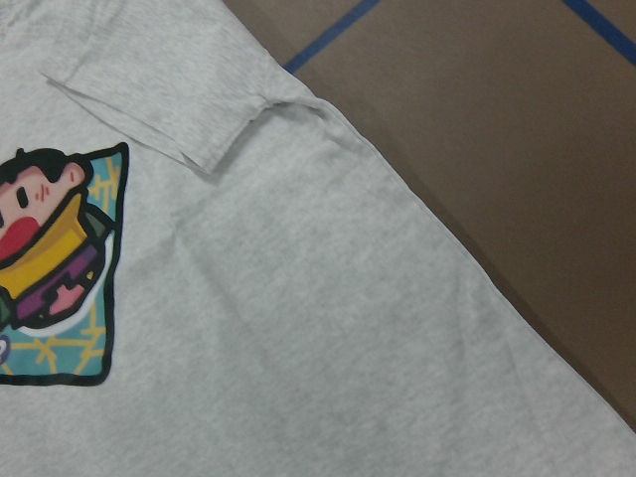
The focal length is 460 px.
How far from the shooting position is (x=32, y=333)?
0.354 meters

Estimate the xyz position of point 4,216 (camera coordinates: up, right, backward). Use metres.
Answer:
(0.017, -0.263, -0.382)

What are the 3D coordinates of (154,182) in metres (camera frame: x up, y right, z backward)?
(0.041, -0.125, -0.348)

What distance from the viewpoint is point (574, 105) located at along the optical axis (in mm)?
280

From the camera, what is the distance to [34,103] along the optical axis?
39.6 cm

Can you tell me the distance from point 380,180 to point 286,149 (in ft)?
0.232

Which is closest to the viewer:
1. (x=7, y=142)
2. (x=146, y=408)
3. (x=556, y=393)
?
(x=556, y=393)

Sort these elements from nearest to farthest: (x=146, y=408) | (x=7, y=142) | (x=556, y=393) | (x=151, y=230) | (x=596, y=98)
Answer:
(x=556, y=393) → (x=596, y=98) → (x=146, y=408) → (x=151, y=230) → (x=7, y=142)

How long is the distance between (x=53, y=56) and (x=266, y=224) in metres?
0.249

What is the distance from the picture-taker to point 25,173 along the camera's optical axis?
15.13 inches

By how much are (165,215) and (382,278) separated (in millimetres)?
167

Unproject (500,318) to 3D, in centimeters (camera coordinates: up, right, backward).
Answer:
(-4.8, 10.6, -27.0)

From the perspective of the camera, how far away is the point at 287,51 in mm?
340

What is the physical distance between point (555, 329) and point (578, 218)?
0.067m

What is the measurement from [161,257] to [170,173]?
2.52 inches

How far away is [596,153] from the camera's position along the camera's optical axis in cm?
27.2

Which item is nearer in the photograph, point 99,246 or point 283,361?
point 283,361

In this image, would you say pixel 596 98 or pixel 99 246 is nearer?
pixel 596 98

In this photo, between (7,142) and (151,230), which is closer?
(151,230)

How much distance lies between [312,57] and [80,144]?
0.663 feet

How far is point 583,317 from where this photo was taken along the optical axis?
0.853 ft

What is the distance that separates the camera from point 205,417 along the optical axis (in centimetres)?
30.4

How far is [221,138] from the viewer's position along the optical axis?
326 mm
